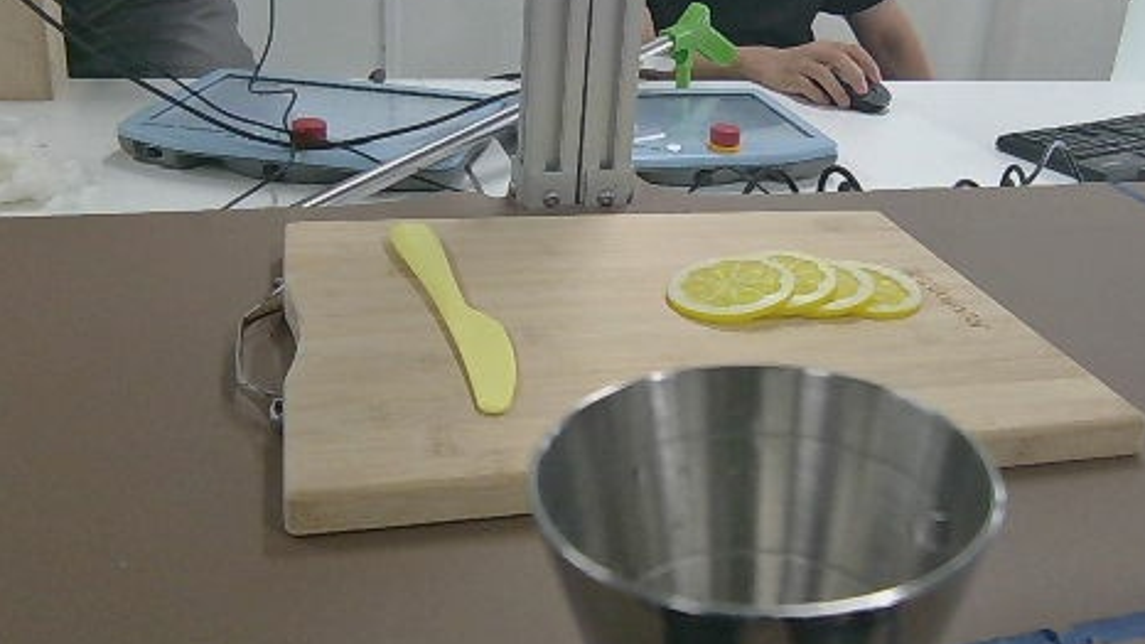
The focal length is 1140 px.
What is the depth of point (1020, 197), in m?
0.767
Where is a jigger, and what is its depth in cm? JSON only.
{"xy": [767, 534], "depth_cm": 22.4}
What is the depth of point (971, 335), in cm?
51.3
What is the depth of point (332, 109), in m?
1.064
